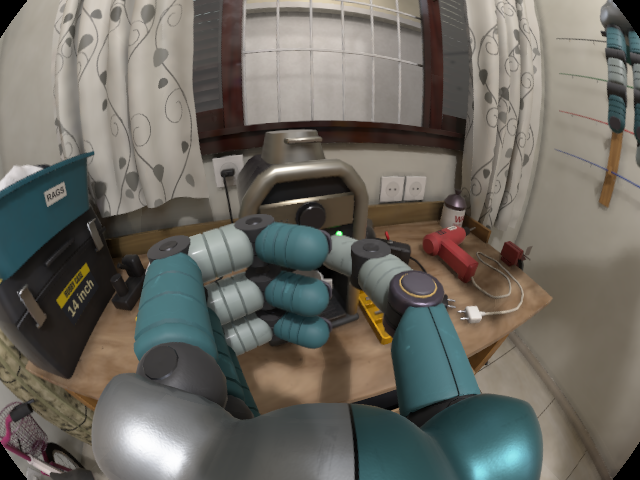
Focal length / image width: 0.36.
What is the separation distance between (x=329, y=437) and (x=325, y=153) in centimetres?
63.0

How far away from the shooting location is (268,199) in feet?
0.797

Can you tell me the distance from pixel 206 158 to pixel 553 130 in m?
1.524

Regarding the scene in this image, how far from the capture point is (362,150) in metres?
0.612

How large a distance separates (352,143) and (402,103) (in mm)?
1988

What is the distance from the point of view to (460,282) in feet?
1.509

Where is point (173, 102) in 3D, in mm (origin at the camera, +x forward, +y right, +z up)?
(394, -348, 327)

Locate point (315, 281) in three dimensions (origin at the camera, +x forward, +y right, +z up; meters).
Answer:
(0.144, -0.003, -0.027)

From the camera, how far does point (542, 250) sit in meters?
0.822

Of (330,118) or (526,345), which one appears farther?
(330,118)

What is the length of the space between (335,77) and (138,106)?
1.979m

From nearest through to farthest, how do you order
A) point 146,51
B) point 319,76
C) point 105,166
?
point 146,51 → point 105,166 → point 319,76

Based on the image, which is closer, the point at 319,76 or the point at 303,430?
the point at 303,430

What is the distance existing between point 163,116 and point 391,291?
590 millimetres

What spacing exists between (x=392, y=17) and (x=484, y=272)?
2491 millimetres

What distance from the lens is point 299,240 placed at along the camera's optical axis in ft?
0.389

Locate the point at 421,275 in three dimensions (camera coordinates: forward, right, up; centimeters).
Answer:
(12.8, 6.2, -2.2)

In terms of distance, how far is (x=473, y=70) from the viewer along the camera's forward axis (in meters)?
0.479

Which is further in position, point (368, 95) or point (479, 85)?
point (368, 95)

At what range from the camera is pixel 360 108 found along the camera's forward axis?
77.51 inches

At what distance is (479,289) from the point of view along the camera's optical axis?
0.423 meters

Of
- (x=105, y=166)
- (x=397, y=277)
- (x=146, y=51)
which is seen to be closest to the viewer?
(x=397, y=277)

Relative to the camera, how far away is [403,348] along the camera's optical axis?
95 millimetres
